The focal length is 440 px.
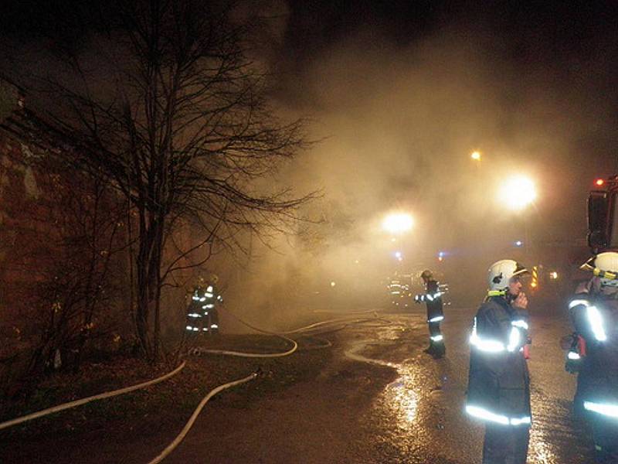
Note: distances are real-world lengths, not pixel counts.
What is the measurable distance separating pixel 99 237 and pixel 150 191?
42.9 inches

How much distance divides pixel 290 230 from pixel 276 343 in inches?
257

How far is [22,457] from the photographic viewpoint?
368 cm

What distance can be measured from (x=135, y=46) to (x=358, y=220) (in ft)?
49.6

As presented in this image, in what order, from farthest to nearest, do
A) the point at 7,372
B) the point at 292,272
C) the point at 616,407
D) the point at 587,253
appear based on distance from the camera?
1. the point at 292,272
2. the point at 587,253
3. the point at 7,372
4. the point at 616,407

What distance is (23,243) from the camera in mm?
5227

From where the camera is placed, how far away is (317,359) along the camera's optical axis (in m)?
7.64

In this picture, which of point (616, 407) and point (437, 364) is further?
point (437, 364)

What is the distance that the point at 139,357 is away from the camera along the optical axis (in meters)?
6.38

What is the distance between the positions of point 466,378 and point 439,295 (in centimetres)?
182

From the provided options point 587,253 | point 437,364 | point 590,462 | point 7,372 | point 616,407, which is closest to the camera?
point 616,407

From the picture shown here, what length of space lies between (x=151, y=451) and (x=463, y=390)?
3936mm

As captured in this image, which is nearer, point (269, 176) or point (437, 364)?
point (437, 364)

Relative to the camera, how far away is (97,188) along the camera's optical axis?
6352mm

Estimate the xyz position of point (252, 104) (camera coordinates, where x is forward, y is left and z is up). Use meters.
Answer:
(6.75, 0.87, 1.97)

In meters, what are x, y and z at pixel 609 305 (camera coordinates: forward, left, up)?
(3.16, -2.16, -0.53)

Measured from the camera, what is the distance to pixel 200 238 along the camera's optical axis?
1161cm

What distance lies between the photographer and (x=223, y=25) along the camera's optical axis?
6523 millimetres

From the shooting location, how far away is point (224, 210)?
261 inches

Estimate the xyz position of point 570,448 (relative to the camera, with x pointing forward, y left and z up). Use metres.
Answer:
(3.94, -2.35, -1.94)

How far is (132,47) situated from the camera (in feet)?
20.5

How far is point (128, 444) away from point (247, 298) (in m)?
10.9
